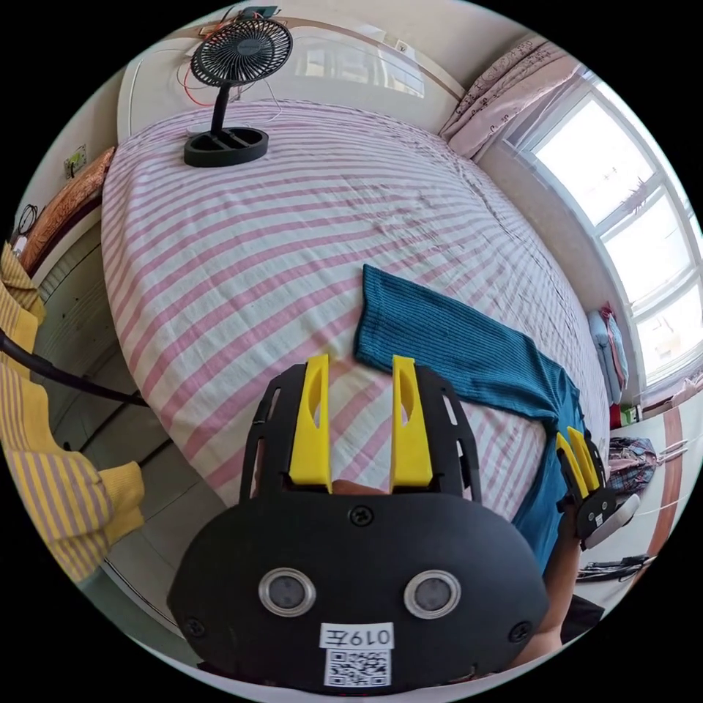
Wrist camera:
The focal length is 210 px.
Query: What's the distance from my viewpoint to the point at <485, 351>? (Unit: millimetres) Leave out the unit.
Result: 349
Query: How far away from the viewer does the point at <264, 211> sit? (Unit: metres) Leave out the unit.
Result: 0.27
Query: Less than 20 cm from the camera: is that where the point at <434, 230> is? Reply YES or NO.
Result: NO
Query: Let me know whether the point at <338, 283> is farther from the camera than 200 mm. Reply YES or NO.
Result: YES
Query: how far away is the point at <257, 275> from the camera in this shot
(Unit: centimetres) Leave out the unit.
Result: 23
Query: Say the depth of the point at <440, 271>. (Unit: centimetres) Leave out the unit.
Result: 38
